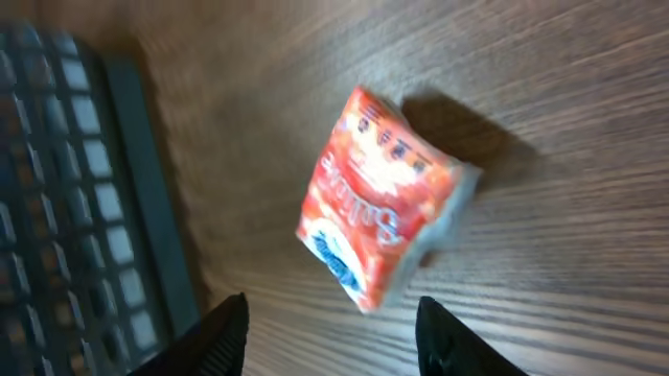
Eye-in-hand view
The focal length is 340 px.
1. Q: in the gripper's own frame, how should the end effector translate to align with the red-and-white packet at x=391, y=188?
It needs 0.019 meters right and 0.026 meters up.
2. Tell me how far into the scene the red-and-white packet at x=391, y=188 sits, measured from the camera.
I'd estimate 0.108 meters.
